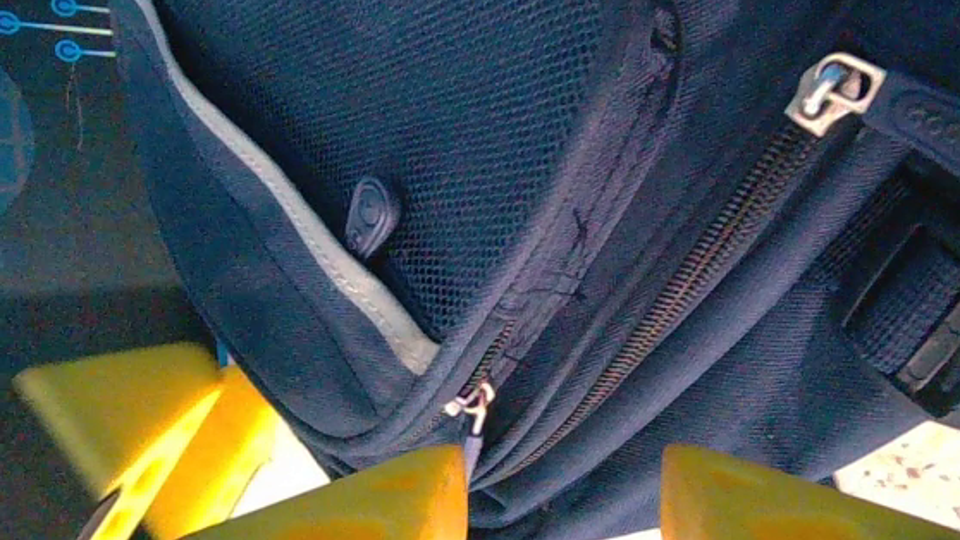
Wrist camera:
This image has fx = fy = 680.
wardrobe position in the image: not visible
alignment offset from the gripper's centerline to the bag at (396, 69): left by 0.032 m, up by 0.043 m
